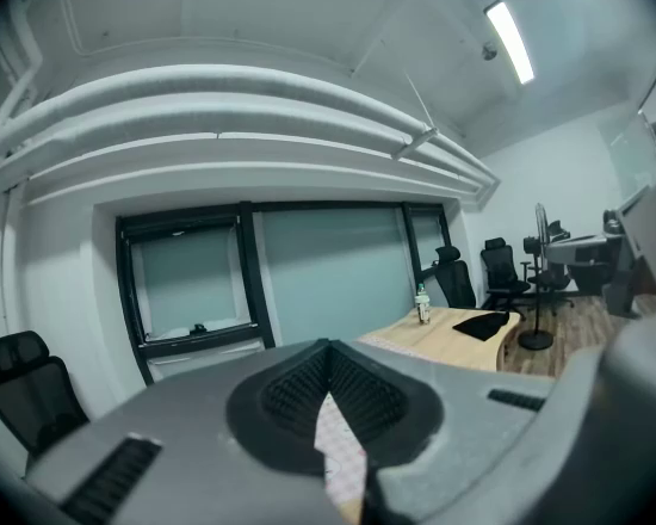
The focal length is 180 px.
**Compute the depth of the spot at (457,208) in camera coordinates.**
2.111 m.

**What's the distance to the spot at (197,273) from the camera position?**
1.066 m.

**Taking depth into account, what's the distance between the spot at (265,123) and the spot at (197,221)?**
0.750 m.

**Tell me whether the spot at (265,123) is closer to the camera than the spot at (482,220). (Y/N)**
Y.

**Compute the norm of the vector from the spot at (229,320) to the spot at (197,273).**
0.385 m.

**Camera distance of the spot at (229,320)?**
1.141 m.

